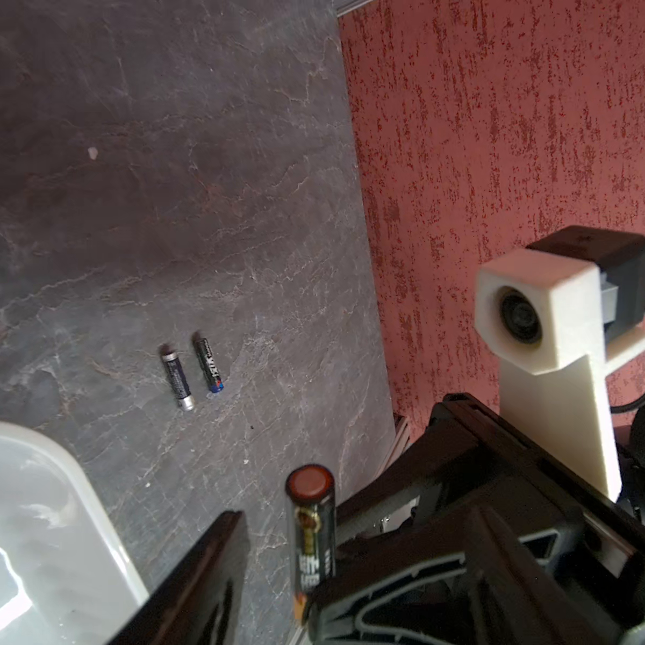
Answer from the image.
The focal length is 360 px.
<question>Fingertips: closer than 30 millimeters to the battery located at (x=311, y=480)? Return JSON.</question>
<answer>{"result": true}</answer>
